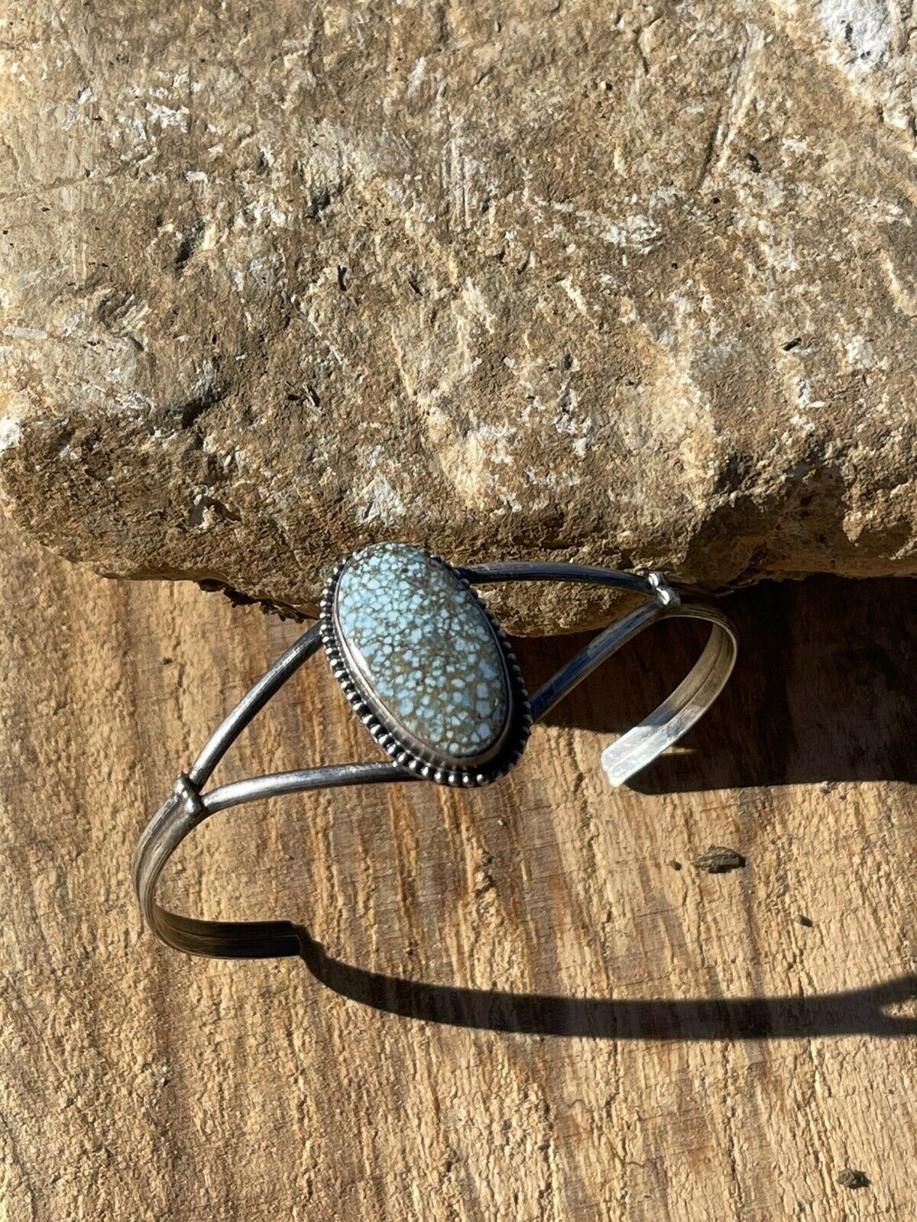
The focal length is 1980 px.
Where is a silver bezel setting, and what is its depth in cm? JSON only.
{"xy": [397, 732], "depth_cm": 18.5}
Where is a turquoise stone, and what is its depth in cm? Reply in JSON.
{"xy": [425, 651], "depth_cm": 18.5}
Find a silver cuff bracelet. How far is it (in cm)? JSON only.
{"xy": [422, 704], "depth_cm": 18.4}
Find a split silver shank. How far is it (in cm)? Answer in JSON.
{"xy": [387, 771], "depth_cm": 19.0}
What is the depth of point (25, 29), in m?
0.209
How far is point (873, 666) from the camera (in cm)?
23.2
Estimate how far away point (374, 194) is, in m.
0.205
